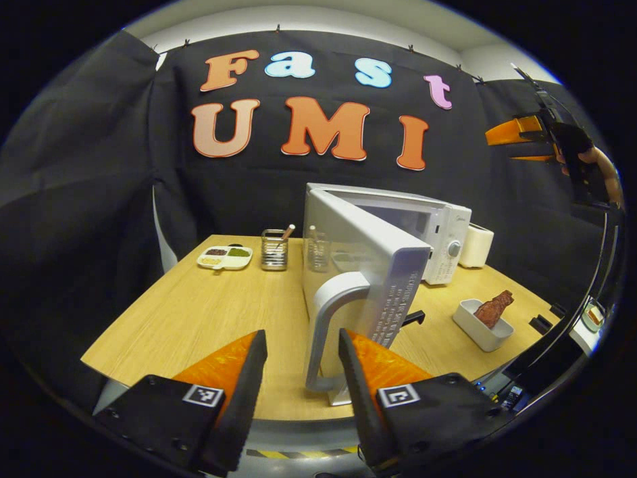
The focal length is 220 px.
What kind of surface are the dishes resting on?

A light wooden tabletop.

Going by depth from the camera, is the point at <336, 160> the nearer one relative to the little tray at <225, 257>?

No

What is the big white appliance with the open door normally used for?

It is normally used for heating food.

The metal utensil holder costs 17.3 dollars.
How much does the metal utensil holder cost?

The metal utensil holder costs 17.3 dollars.

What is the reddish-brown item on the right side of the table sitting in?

It is sitting in a small white rectangular dish.

